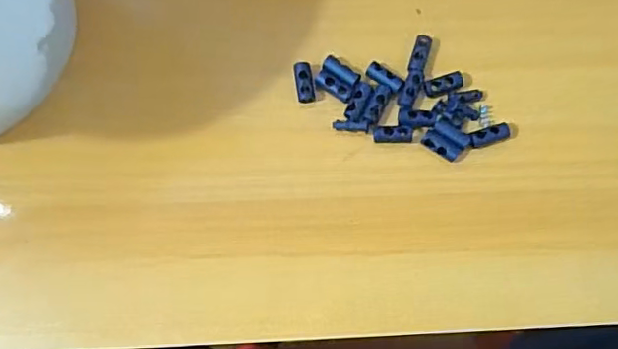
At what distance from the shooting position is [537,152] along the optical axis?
259mm

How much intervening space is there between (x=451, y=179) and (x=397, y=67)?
60 millimetres

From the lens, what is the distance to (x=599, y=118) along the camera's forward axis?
0.863ft

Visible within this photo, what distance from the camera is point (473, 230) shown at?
0.25 meters

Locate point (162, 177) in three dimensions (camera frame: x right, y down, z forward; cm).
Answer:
(-6.7, 0.2, 26.7)

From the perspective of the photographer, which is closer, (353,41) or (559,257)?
(559,257)

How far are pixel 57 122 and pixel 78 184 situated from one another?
32 millimetres

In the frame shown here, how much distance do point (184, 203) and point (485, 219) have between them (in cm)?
13.9

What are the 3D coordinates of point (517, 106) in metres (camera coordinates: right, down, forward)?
(0.101, -0.033, 0.264)

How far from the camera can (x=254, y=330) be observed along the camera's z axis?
243mm

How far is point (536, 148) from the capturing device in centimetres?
26.0

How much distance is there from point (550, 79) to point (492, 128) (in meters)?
0.04

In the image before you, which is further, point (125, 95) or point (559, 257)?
point (125, 95)

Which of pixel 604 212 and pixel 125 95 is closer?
pixel 604 212

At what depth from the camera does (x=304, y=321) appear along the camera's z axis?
0.24m

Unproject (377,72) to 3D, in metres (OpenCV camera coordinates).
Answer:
(0.033, -0.048, 0.267)

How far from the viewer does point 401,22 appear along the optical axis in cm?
27.9

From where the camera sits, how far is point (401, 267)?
0.811 ft

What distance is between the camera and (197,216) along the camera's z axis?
0.26m

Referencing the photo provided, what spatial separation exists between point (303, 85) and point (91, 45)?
4.08 inches
